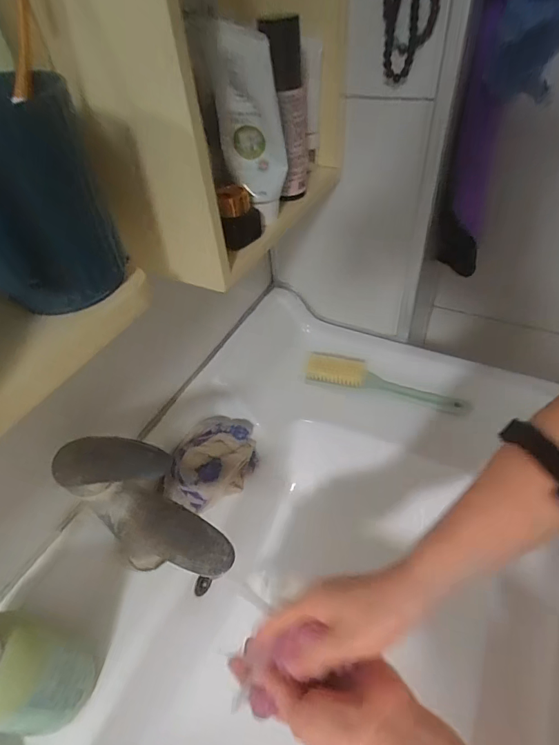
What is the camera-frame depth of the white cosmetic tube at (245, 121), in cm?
32.8
